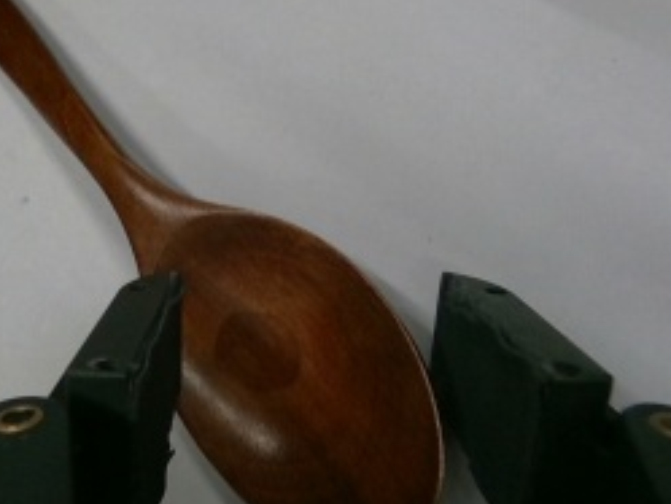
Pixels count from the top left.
### Depth estimate for the wooden spoon at column 273, row 354, please.
9.0 cm

### Depth estimate for point column 332, row 76, please.
14.4 cm

### Depth estimate for point column 516, row 157, please.
13.6 cm

### Depth estimate for point column 184, row 125, please.
13.8 cm

### Depth estimate for point column 505, row 243, please.
12.8 cm

### Depth estimate for point column 440, row 316, please.
9.5 cm

### Let me know the depth of point column 98, row 144.
11.9 cm

### What's the z-distance of point column 462, row 421 from the camera?
8.8 cm

